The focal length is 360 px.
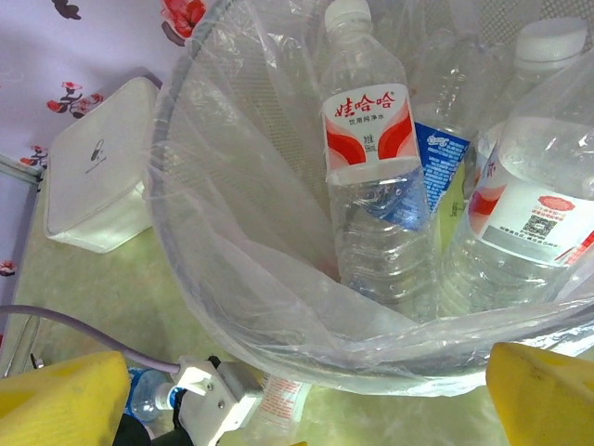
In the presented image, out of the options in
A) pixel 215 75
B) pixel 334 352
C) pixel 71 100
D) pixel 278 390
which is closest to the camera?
pixel 334 352

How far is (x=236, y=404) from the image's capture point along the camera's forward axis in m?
0.280

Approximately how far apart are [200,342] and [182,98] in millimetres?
368

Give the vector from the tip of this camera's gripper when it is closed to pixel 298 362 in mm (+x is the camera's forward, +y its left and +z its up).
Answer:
(55, 2, -20)

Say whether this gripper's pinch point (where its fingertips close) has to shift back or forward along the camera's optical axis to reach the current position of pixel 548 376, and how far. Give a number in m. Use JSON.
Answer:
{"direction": "back", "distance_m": 0.022}

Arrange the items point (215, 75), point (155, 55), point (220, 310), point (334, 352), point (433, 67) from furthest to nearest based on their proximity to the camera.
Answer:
point (155, 55), point (433, 67), point (215, 75), point (220, 310), point (334, 352)

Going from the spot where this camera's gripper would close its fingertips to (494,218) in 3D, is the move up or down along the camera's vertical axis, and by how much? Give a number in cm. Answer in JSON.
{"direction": "up", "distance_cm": 3.9}

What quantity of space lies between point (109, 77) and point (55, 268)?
1.234ft

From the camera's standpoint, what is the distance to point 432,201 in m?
0.275

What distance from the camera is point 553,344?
14.2 centimetres

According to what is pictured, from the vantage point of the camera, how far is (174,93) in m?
0.215

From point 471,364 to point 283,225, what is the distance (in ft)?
0.515

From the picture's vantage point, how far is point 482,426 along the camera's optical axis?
32.3 cm

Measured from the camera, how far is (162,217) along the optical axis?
191 millimetres

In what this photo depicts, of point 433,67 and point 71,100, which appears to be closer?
point 433,67

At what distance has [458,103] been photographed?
0.826ft

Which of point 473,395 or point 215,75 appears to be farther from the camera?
point 473,395

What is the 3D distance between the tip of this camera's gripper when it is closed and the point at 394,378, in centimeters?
6.1

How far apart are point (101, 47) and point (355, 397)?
63.8cm

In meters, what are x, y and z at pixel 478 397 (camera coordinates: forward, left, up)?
(0.331, -0.166, -0.161)

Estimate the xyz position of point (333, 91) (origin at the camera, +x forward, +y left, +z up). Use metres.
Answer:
(0.237, -0.022, 0.087)

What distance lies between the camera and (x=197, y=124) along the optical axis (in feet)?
0.713

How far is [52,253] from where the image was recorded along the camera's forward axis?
28.23 inches

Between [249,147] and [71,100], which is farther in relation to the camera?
[71,100]

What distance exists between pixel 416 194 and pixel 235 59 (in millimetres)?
142

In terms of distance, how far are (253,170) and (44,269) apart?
67.5 cm

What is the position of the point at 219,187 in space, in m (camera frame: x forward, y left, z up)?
(0.226, 0.050, 0.023)
